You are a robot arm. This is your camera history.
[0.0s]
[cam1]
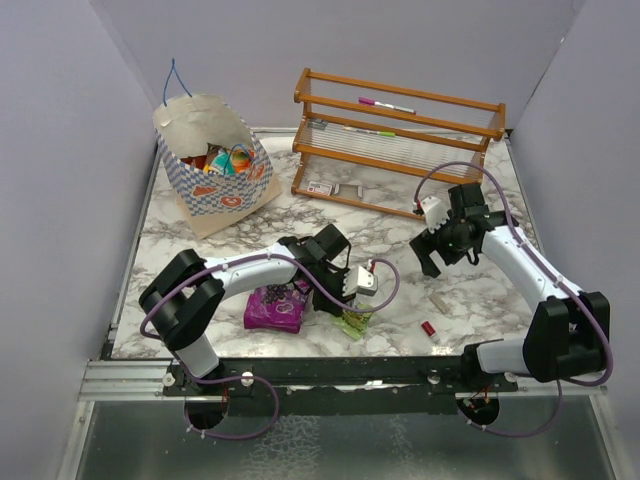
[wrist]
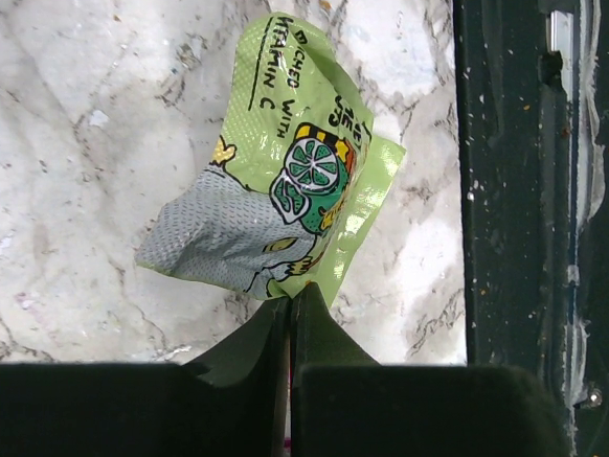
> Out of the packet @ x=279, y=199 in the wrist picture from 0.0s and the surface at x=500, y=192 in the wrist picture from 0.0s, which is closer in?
the packet @ x=279, y=199 in the wrist picture from 0.0s
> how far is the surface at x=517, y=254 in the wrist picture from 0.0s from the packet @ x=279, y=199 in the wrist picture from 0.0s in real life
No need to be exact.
16 centimeters
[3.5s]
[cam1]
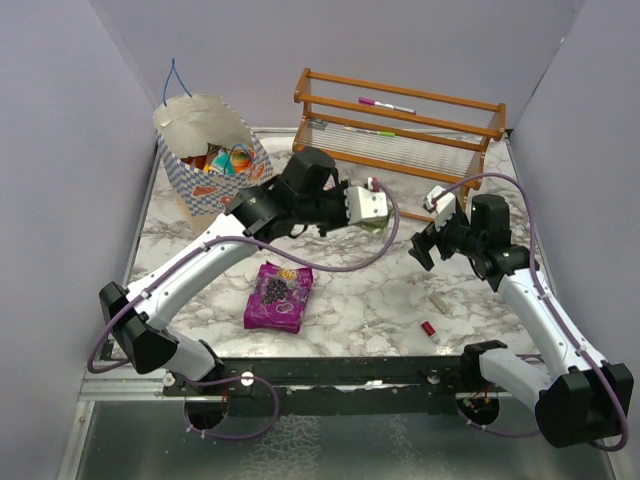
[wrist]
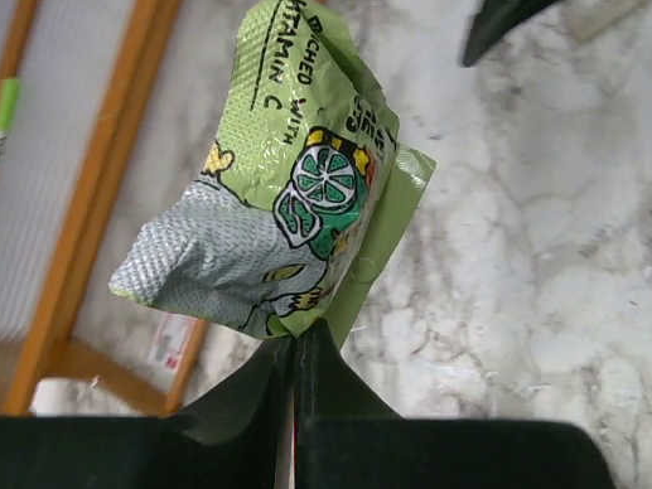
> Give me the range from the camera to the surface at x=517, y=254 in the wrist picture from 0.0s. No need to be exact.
21 centimeters
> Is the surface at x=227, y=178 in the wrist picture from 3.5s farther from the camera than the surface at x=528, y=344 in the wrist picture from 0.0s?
no
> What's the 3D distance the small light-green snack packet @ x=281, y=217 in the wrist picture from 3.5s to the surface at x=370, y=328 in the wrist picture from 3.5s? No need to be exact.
33 centimeters
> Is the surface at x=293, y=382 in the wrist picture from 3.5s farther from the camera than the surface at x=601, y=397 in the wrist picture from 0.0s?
no
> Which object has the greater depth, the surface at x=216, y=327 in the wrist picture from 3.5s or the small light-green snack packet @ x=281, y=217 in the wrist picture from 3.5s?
the surface at x=216, y=327 in the wrist picture from 3.5s
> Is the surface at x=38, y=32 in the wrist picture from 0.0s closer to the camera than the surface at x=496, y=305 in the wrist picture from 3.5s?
yes
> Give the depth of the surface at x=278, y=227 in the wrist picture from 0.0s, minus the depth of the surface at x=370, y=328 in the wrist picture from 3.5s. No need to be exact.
-32 centimeters
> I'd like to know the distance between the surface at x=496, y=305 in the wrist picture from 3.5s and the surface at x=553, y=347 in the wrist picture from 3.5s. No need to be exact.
5 centimeters
